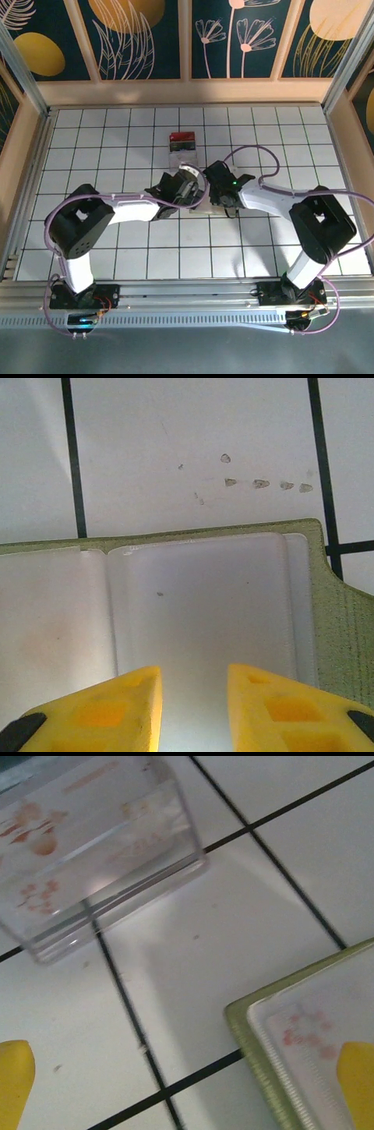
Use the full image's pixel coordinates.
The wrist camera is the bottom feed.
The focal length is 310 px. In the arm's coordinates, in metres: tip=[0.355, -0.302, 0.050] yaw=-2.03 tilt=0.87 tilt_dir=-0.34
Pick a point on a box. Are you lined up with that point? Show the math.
Box: pixel (80, 857)
Spot straight below the gripper: (198, 1062)
Offset right in the image ≈ -0.053 m
Offset up in the image ≈ 0.092 m
Image right, in the arm's axes = (cos(yaw), sin(yaw)) = (cos(-2.03), sin(-2.03)) = (-0.443, -0.896)
Image up, in the arm's axes = (-sin(yaw), cos(yaw)) = (0.896, -0.443)
Move = offset right × image right + offset up × image up = -0.053 × (-0.443, -0.896) + 0.092 × (0.896, -0.443) = (0.106, 0.007) m
New position = tip + move = (0.355, -0.302) + (0.106, 0.007) = (0.461, -0.295) m
Length of the move = √(0.106² + 0.007²) = 0.106 m
Lined up (within 0.02 m)? 0.106 ≥ 0.02, so no
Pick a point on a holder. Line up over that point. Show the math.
Holder: pixel (337, 1021)
Spot straight below the gripper: (198, 1062)
Offset right in the image ≈ 0.056 m
Offset up in the image ≈ 0.015 m
Image right, in the arm's axes = (cos(yaw), sin(yaw)) = (cos(-2.03), sin(-2.03)) = (-0.443, -0.896)
Image up, in the arm's axes = (-sin(yaw), cos(yaw)) = (0.896, -0.443)
Move = offset right × image right + offset up × image up = 0.056 × (-0.443, -0.896) + 0.015 × (0.896, -0.443) = (-0.011, -0.057) m
New position = tip + move = (0.355, -0.302) + (-0.011, -0.057) = (0.344, -0.359) m
Length of the move = √((-0.011)² + (-0.057)²) = 0.058 m
Lined up before moving (within 0.02 m)? 0.058 ≥ 0.02, so no
